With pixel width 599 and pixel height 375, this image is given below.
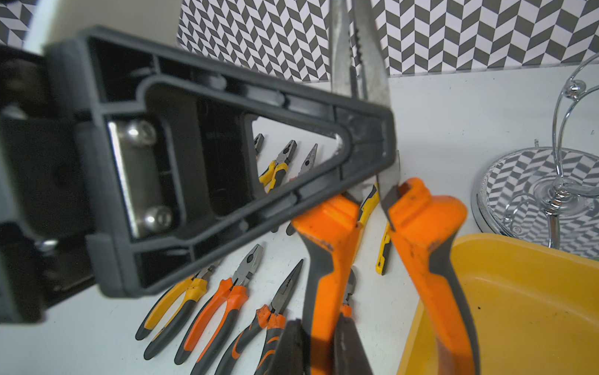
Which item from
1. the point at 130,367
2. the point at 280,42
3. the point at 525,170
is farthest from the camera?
the point at 280,42

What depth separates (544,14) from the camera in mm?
349

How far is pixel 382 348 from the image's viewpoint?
0.806 feet

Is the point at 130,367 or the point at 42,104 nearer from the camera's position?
the point at 42,104

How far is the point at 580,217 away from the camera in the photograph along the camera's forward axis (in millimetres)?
232

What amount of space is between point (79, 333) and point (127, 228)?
0.471 meters

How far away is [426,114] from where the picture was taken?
41.2 centimetres

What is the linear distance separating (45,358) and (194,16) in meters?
0.694

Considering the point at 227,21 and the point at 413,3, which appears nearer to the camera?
the point at 413,3

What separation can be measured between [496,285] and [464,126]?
8.99 inches

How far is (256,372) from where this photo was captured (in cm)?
25.8

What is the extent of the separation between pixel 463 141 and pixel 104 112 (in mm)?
414

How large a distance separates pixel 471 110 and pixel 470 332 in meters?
0.411

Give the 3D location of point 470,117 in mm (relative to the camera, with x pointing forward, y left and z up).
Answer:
(379, -264, 100)

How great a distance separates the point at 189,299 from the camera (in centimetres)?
33.6

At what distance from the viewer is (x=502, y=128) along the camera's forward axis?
0.351 m

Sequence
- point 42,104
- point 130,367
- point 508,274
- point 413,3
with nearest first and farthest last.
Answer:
point 42,104, point 508,274, point 130,367, point 413,3

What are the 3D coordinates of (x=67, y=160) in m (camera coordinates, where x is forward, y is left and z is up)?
(0.061, 0.057, 0.006)

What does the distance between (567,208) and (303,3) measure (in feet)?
1.634

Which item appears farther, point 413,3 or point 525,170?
point 413,3

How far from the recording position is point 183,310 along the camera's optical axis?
329mm

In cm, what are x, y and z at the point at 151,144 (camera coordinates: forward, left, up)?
(6.6, 3.9, 1.1)

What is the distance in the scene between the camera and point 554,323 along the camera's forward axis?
211mm
